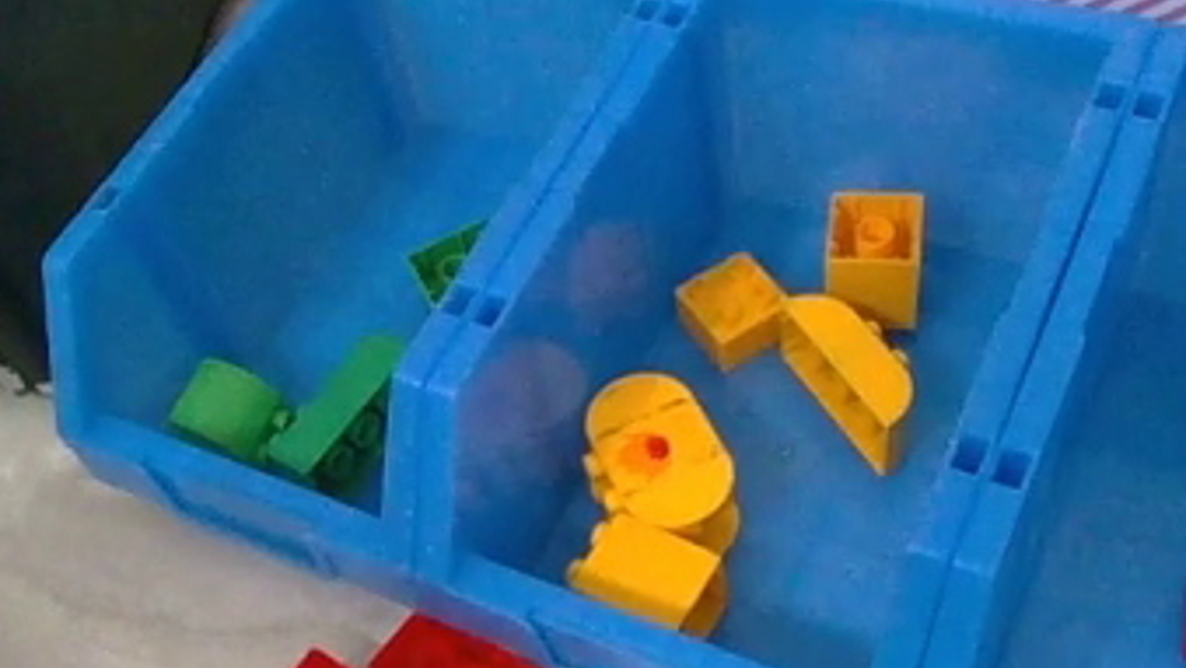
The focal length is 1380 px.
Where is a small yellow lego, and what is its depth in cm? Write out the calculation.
Pixel: (732, 306)
Endpoints: (693, 339), (772, 280)
Apparent span = √((772 - 693)² + (339 - 280)²) = 99 px
Physical span ≈ 3.6 cm
Distance from the camera = focal length × physical span / apparent span = 1380 × 3.6 / 99 = 50.2 cm
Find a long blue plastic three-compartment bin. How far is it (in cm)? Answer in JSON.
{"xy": [593, 159], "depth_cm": 43.4}
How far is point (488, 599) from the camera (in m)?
0.419
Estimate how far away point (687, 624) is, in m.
0.432
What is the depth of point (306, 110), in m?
0.539
